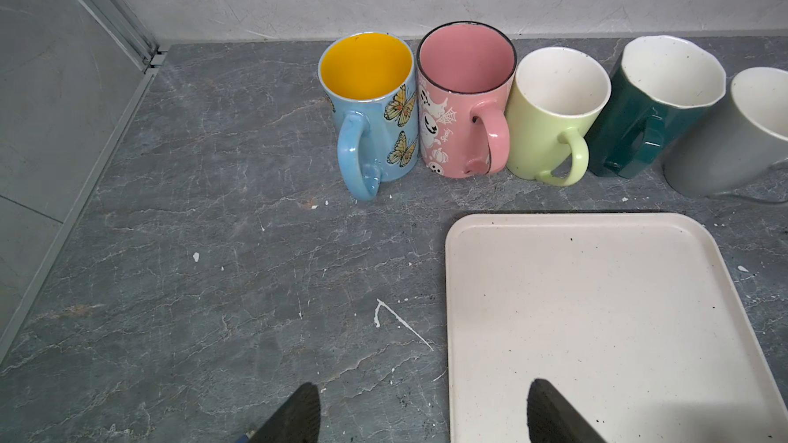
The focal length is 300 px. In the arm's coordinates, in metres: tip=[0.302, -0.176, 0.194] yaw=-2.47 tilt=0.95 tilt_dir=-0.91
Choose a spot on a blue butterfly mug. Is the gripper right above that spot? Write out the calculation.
Blue butterfly mug: pixel (366, 68)
Where the gripper would land: (421, 401)
Offset right in the image ≈ -0.054 m
Offset up in the image ≈ 0.276 m
Image right, in the arm's axes = (cos(yaw), sin(yaw)) = (cos(-2.47), sin(-2.47)) = (-0.783, -0.622)
Image up, in the arm's axes = (-sin(yaw), cos(yaw)) = (0.622, -0.783)
Move = offset right × image right + offset up × image up = -0.054 × (-0.783, -0.622) + 0.276 × (0.622, -0.783) = (0.214, -0.183) m
Target = tip + move = (0.302, -0.176) + (0.214, -0.183) = (0.516, -0.359) m
Distance to move = √(0.214² + (-0.183)²) = 0.282 m
Lined up (within 0.02 m)? 0.282 ≥ 0.02, so no
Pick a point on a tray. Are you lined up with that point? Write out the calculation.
Tray: pixel (598, 303)
Where the gripper would land: (421, 401)
Offset right in the image ≈ 0.170 m
Offset up in the image ≈ 0.077 m
Image right, in the arm's axes = (cos(yaw), sin(yaw)) = (cos(-2.47), sin(-2.47)) = (-0.783, -0.622)
Image up, in the arm's axes = (-sin(yaw), cos(yaw)) = (0.622, -0.783)
Move = offset right × image right + offset up × image up = 0.170 × (-0.783, -0.622) + 0.077 × (0.622, -0.783) = (-0.085, -0.166) m
Target = tip + move = (0.302, -0.176) + (-0.085, -0.166) = (0.217, -0.342) m
Distance to move = √((-0.085)² + (-0.166)²) = 0.186 m
Lined up (within 0.02 m)? 0.186 ≥ 0.02, so no
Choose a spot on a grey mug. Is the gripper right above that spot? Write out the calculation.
Grey mug: pixel (774, 117)
Where the gripper would land: (421, 401)
Offset right in the image ≈ 0.314 m
Offset up in the image ≈ 0.207 m
Image right, in the arm's axes = (cos(yaw), sin(yaw)) = (cos(-2.47), sin(-2.47)) = (-0.783, -0.622)
Image up, in the arm's axes = (-sin(yaw), cos(yaw)) = (0.622, -0.783)
Move = offset right × image right + offset up × image up = 0.314 × (-0.783, -0.622) + 0.207 × (0.622, -0.783) = (-0.117, -0.357) m
Target = tip + move = (0.302, -0.176) + (-0.117, -0.357) = (0.185, -0.533) m
Distance to move = √((-0.117)² + (-0.357)²) = 0.376 m
Lined up (within 0.02 m)? 0.376 ≥ 0.02, so no
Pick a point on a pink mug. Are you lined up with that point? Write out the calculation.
Pink mug: pixel (466, 53)
Where the gripper would land: (421, 401)
Offset right in the image ≈ 0.044 m
Offset up in the image ≈ 0.282 m
Image right, in the arm's axes = (cos(yaw), sin(yaw)) = (cos(-2.47), sin(-2.47)) = (-0.783, -0.622)
Image up, in the arm's axes = (-sin(yaw), cos(yaw)) = (0.622, -0.783)
Move = offset right × image right + offset up × image up = 0.044 × (-0.783, -0.622) + 0.282 × (0.622, -0.783) = (0.141, -0.248) m
Target = tip + move = (0.302, -0.176) + (0.141, -0.248) = (0.443, -0.424) m
Distance to move = √(0.141² + (-0.248)²) = 0.285 m
Lined up (within 0.02 m)? 0.285 ≥ 0.02, so no
